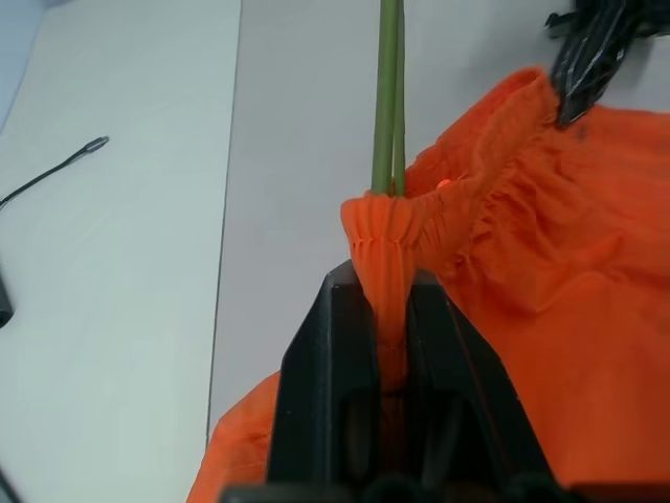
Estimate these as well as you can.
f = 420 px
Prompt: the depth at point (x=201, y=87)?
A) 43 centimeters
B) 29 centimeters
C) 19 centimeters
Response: A

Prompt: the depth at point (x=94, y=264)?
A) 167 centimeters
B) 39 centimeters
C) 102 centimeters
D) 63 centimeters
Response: B

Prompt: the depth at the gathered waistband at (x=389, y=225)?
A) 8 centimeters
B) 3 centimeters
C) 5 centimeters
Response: A

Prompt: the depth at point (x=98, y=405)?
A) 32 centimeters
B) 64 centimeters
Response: A

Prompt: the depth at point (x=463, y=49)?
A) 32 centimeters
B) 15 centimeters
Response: A

